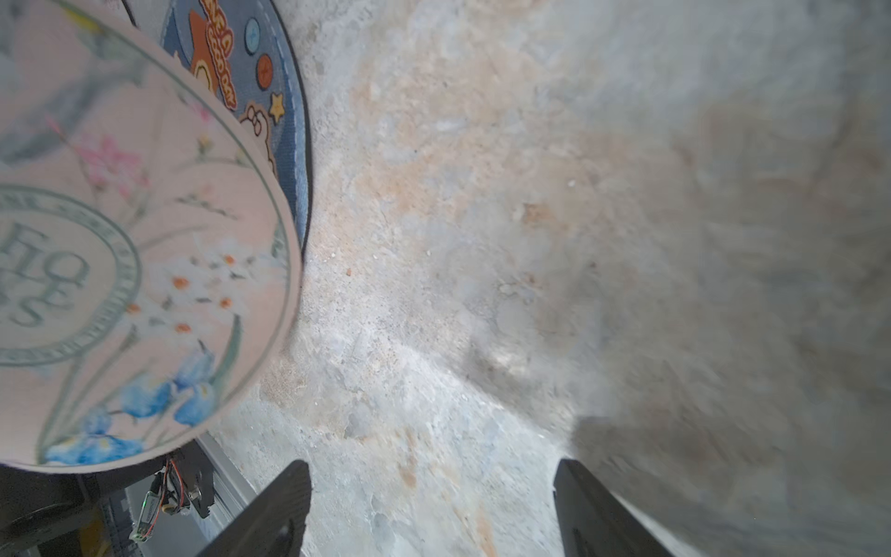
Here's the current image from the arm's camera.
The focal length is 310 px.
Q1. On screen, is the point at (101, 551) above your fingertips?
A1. no

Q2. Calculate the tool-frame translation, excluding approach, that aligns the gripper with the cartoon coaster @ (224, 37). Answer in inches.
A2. left 4.5; up 5.0

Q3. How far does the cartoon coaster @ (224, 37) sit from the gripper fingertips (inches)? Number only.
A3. 8.8

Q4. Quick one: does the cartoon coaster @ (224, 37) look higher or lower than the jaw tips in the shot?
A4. higher

